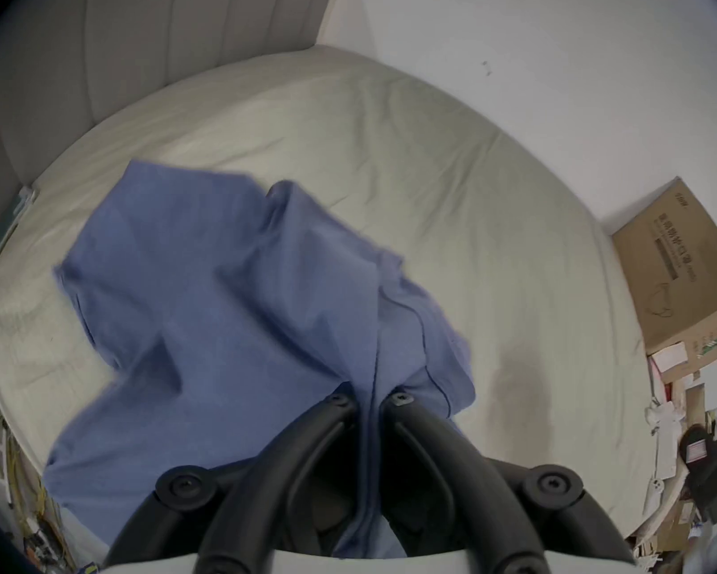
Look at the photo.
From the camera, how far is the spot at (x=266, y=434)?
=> 146 millimetres.
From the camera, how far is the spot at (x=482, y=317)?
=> 247 millimetres.
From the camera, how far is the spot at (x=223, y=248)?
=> 188 millimetres.
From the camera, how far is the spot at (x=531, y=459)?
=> 187 millimetres.
